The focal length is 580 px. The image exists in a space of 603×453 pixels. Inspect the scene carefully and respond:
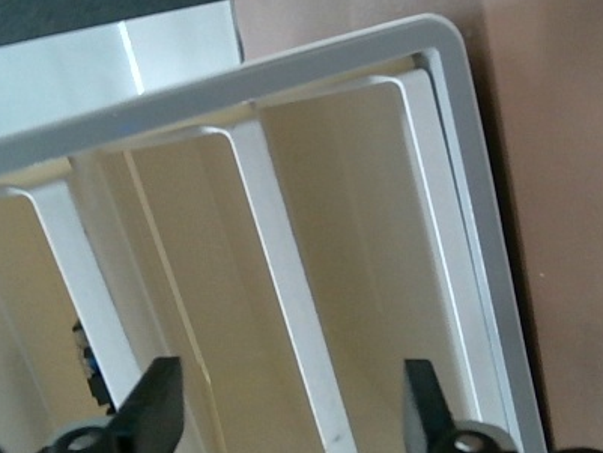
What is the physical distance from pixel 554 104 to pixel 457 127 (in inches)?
1.54

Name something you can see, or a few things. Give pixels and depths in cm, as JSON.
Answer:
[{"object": "beige fronts", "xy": [352, 270], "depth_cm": 25.6}]

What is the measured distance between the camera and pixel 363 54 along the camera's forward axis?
20.1 centimetres

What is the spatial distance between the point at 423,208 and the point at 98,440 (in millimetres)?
161

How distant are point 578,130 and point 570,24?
3.3 centimetres

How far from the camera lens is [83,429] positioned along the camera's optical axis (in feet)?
0.407

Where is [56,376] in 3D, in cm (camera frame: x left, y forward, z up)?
(12.0, 29.5, -7.3)

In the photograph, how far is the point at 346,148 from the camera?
232 mm

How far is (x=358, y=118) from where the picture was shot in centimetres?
22.6

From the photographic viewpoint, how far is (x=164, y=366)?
0.506 ft

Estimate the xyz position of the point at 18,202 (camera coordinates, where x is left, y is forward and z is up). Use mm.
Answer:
(115, 242, 10)

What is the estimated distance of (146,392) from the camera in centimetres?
14.2

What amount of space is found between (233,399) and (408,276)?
95 mm

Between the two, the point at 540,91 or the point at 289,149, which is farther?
the point at 289,149

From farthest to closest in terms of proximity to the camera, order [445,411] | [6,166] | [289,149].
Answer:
[289,149] → [6,166] → [445,411]

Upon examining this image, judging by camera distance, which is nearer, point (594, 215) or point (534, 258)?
point (594, 215)

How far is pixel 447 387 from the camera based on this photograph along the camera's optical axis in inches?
10.56

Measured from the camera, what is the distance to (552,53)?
0.179 m
